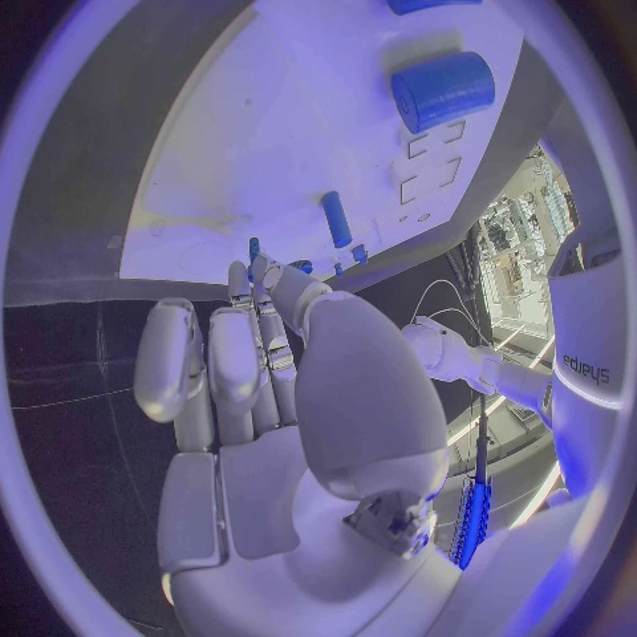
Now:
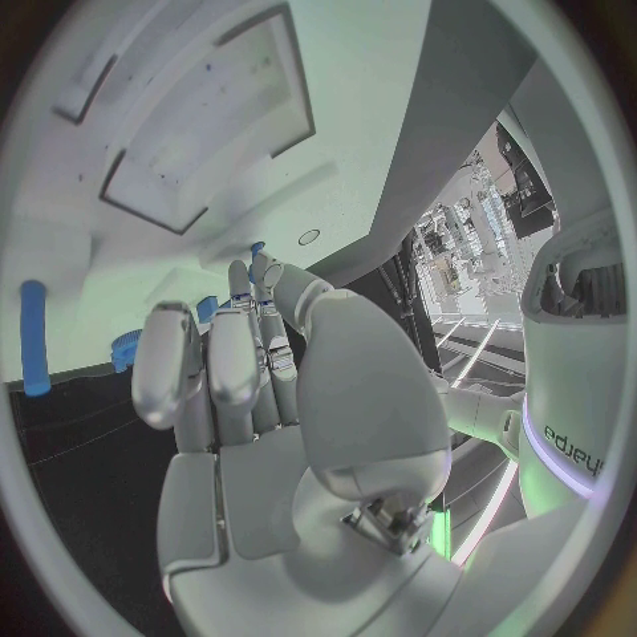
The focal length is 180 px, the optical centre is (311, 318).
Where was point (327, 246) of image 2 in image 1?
[425, 225]
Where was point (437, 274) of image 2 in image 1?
[500, 271]
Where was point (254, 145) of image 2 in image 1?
[435, 182]
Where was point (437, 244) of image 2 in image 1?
[501, 240]
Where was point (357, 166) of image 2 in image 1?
[453, 185]
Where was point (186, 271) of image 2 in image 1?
[367, 223]
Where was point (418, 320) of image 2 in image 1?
[478, 312]
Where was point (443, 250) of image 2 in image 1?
[507, 246]
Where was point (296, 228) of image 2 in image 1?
[419, 212]
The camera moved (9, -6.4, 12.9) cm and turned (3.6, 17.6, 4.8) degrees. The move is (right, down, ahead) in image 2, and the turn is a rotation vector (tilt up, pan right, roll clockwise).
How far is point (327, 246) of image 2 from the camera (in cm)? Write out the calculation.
Same point in image 1: (425, 225)
Lens distortion: too large to triangulate
Estimated depth ≈ 21.8 cm
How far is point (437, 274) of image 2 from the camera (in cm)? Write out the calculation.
Same point in image 1: (500, 271)
Lens distortion: too large to triangulate
Estimated depth ≈ 288.3 cm
